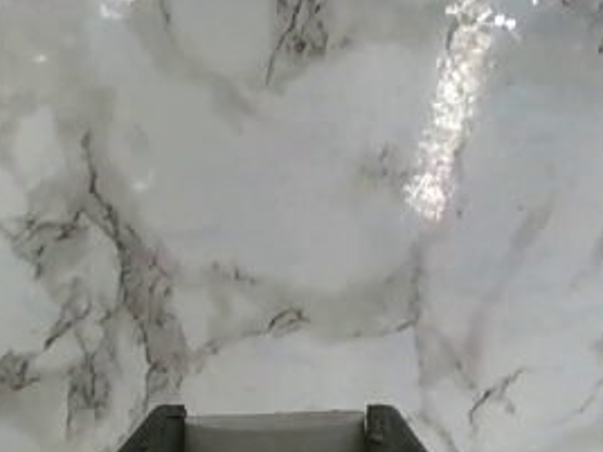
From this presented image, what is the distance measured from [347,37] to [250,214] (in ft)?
0.193

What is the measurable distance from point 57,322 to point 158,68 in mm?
98

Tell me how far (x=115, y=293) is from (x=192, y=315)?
24 mm

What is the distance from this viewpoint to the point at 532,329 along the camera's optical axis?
10.21 inches

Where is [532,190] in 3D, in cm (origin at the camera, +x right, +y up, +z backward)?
(6.0, 0.9, -23.2)

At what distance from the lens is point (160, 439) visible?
12.2 centimetres

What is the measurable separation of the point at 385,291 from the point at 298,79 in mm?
70

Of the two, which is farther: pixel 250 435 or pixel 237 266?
pixel 237 266

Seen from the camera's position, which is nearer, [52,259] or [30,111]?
[30,111]

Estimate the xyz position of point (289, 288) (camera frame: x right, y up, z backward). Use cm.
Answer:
(-0.4, -1.9, -26.1)

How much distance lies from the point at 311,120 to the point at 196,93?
0.030 metres

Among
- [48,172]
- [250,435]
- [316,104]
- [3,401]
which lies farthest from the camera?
[3,401]

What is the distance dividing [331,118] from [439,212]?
4.0cm

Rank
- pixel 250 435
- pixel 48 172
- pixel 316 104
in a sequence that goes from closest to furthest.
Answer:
pixel 250 435
pixel 316 104
pixel 48 172

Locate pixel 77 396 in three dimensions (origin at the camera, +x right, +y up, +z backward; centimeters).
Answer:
(-7.7, -5.9, -30.0)

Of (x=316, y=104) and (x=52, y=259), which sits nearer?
(x=316, y=104)

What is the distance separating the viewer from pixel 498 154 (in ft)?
0.747

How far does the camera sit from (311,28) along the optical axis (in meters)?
0.214

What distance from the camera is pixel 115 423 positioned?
30.5 centimetres

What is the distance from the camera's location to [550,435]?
0.935 feet

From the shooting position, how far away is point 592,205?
0.233m

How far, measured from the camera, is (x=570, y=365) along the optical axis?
0.266 m

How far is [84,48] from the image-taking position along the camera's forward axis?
0.735 feet
